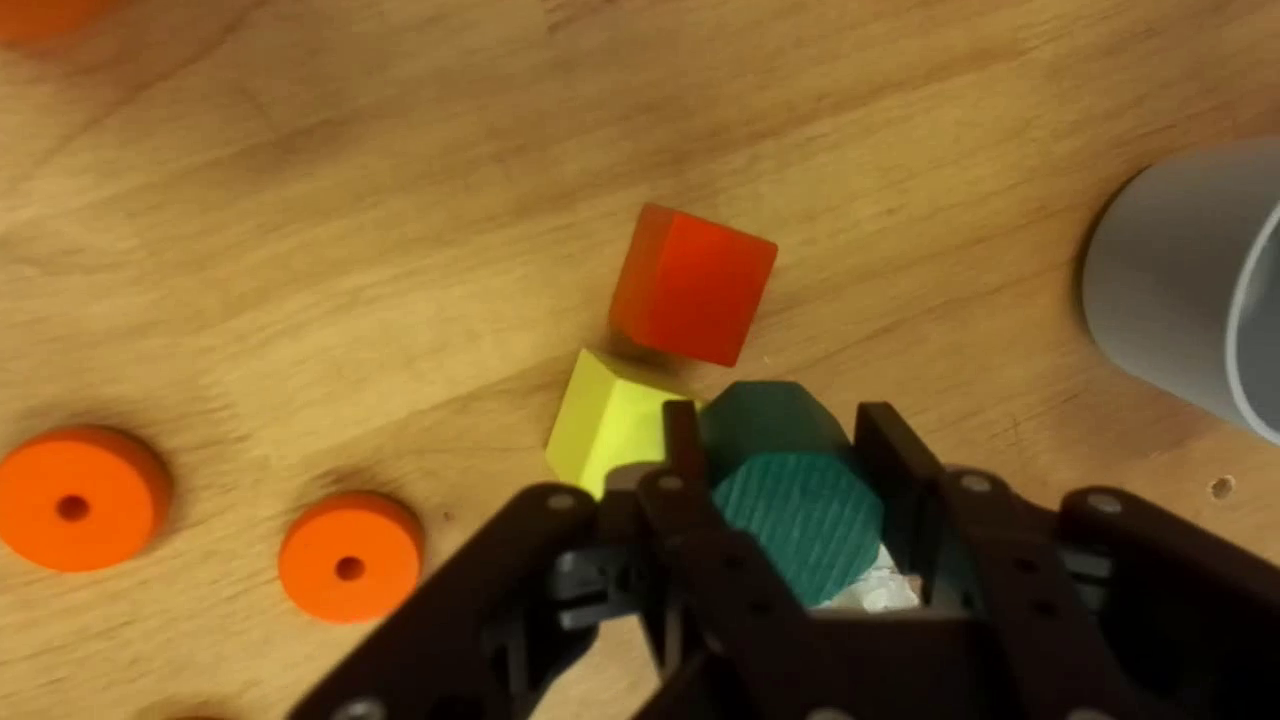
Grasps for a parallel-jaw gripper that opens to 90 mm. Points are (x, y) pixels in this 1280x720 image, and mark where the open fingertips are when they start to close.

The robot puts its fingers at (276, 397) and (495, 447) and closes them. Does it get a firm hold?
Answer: No

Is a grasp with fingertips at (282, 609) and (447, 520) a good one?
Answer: Yes

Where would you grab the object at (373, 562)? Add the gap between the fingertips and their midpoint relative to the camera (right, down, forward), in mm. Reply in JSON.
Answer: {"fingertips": [[242, 527], [456, 566]], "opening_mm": 57, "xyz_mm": [-80, 51, 204]}

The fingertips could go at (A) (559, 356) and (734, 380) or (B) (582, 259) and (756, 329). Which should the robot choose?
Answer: B

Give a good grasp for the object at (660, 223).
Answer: [[583, 249], [767, 299]]

